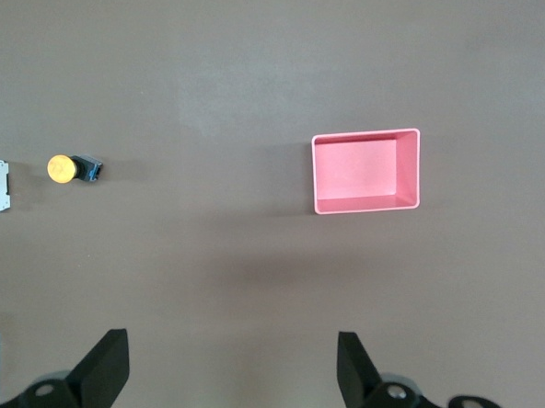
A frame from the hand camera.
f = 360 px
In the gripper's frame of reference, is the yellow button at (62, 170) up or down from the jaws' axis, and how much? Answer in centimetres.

Up by 7.7 centimetres.

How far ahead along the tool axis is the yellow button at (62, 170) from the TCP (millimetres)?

337 millimetres.

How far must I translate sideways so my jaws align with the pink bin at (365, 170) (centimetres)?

Right by 17.7 centimetres.

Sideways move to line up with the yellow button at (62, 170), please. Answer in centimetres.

Left by 25.8 centimetres.

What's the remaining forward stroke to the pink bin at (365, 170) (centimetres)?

39.6 centimetres.

